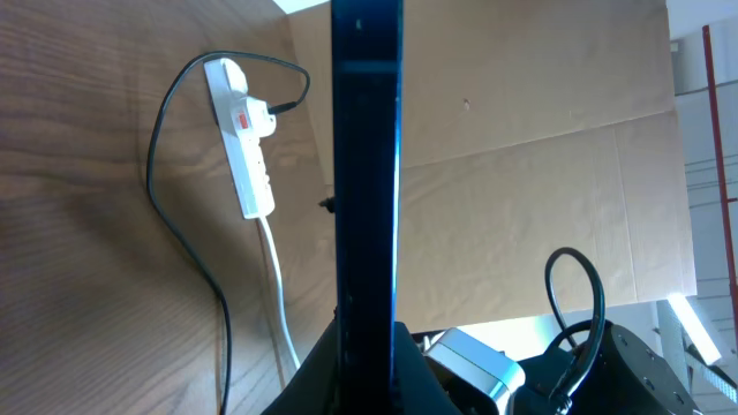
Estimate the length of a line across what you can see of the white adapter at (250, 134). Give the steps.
Physical size ~ 20.7 cm
Edge pixels: (230, 59), (271, 212)
Size in pixels = sqrt((271 - 230)**2 + (212 - 59)**2) = 158 px
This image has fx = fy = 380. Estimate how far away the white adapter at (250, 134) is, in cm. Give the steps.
Distance = focal length * physical size / size in pixels = 380 * 20.7 / 158 = 49.8 cm
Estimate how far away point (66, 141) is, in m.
0.26
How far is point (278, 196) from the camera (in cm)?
63.5
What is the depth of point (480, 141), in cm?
87.0
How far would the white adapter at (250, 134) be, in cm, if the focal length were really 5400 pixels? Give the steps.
Distance = focal length * physical size / size in pixels = 5400 * 20.7 / 158 = 707.5 cm
